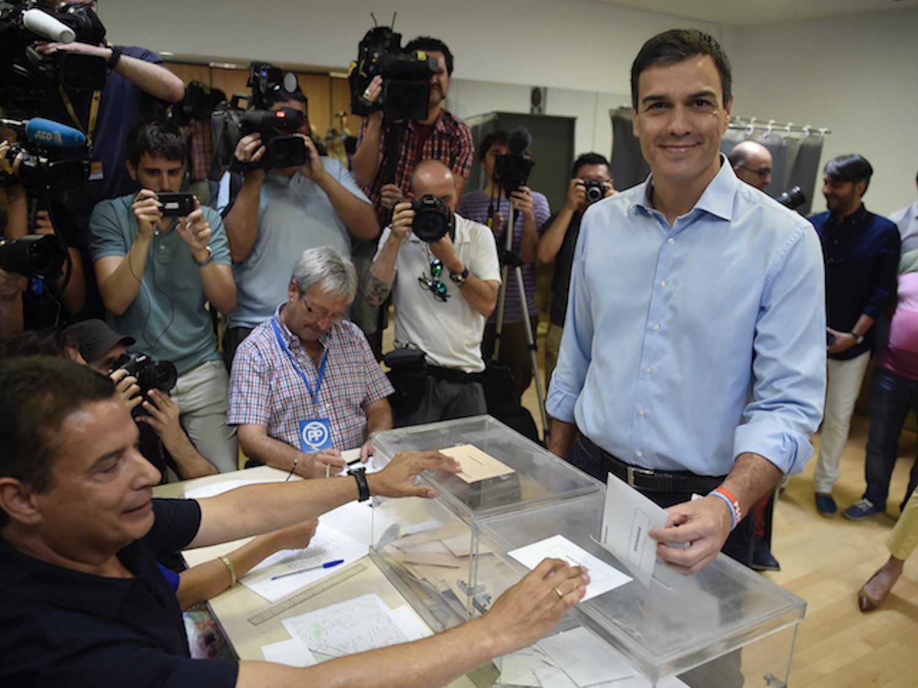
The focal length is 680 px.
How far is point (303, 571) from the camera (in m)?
1.511
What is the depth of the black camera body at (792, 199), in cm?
322.3
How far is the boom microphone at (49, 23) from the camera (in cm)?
191.1
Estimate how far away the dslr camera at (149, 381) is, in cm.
196.3
